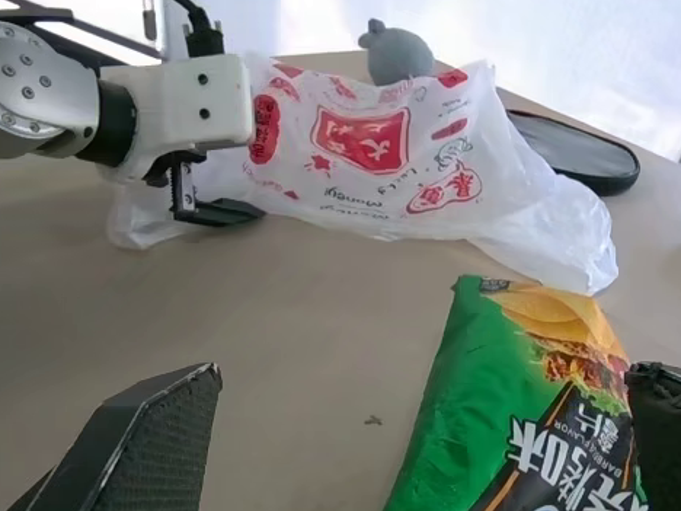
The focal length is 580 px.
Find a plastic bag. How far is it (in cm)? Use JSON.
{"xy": [421, 157], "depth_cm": 44.8}
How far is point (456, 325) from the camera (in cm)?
27.3
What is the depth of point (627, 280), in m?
0.443
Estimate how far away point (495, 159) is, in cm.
43.9
